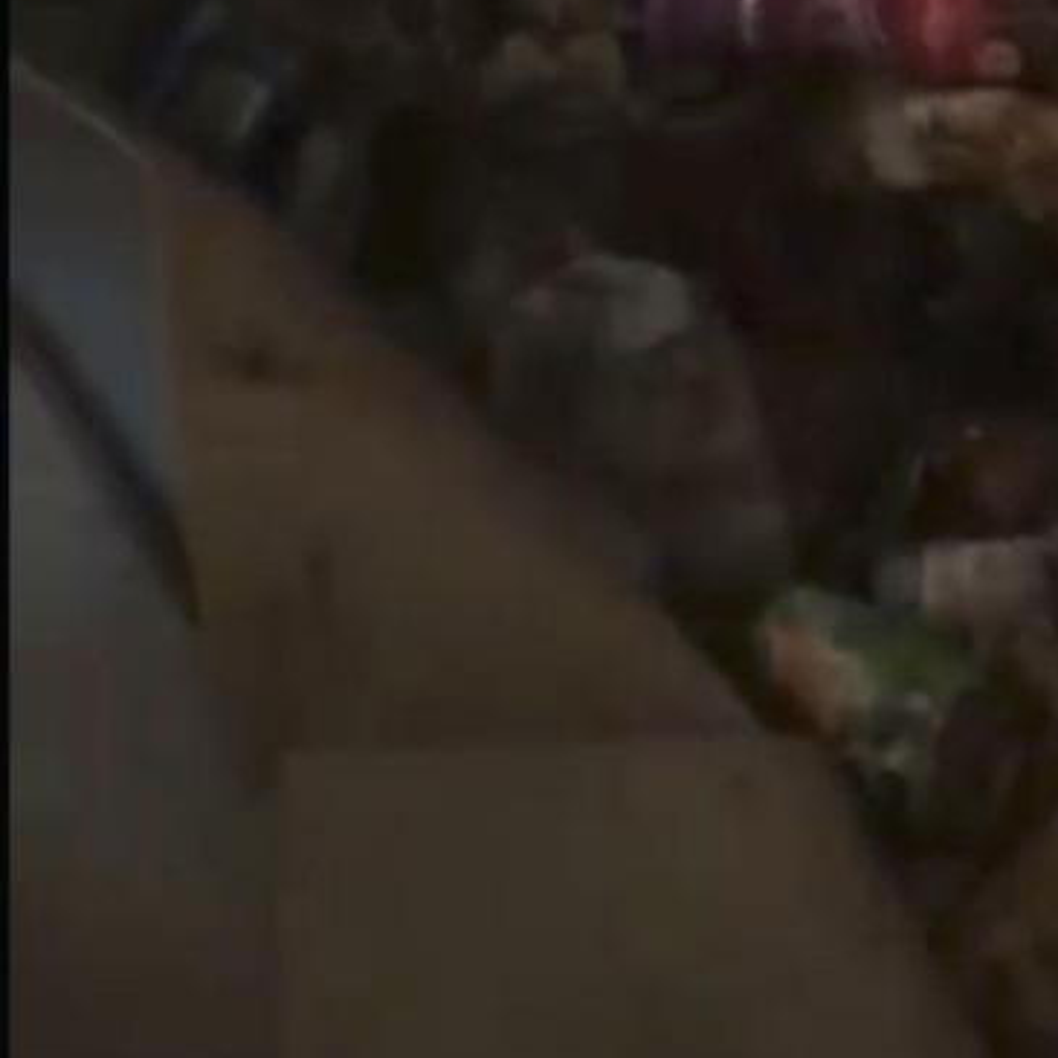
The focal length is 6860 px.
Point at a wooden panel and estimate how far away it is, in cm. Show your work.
Position in the image: (607, 1018)
Endpoints: (288, 1001), (972, 1042)
Size in pixels = √((972 - 288)² + (1042 - 1001)²) = 685 px
Physical size ≈ 26.2 cm
Depth = focal length × physical size / size in pixels = 6860 × 26.2 / 685 = 262.4 cm
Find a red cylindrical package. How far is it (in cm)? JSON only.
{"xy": [931, 15], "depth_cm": 267.7}
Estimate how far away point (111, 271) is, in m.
2.73
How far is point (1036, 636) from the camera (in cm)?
265.2
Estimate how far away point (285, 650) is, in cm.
267.1
